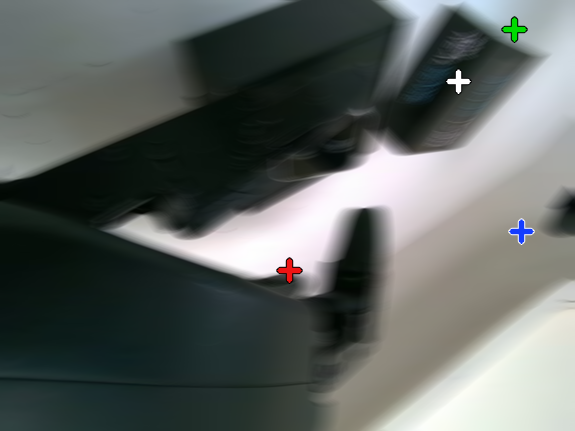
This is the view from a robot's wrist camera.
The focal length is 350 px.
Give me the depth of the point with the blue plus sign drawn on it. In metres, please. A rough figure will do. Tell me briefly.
1.03 m from the camera.
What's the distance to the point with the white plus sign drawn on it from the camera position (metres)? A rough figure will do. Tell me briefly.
About 0.22 m.
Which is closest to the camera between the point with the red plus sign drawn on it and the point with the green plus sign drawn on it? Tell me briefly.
The point with the green plus sign drawn on it.
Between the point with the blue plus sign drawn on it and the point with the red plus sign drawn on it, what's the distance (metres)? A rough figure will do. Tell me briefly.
About 0.90 m apart.
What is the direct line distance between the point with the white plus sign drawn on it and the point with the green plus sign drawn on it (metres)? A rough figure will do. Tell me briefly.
I'd say 0.12 m.
